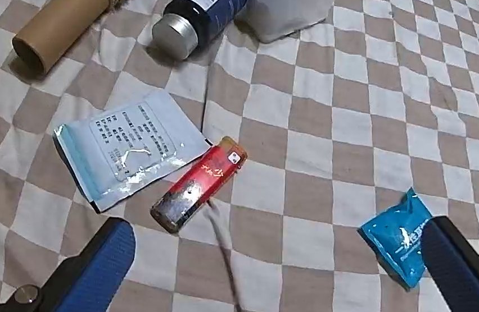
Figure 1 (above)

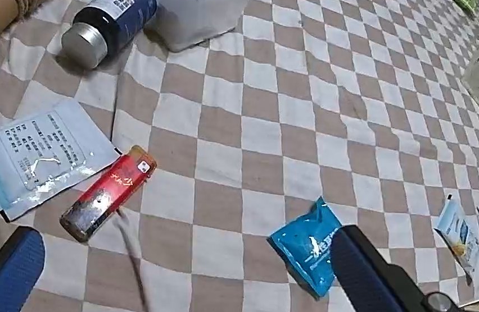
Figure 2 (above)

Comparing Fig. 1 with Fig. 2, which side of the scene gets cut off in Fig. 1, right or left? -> Right.
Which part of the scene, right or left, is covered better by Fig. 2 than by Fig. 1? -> Right.
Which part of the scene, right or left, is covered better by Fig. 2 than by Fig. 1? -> Right.
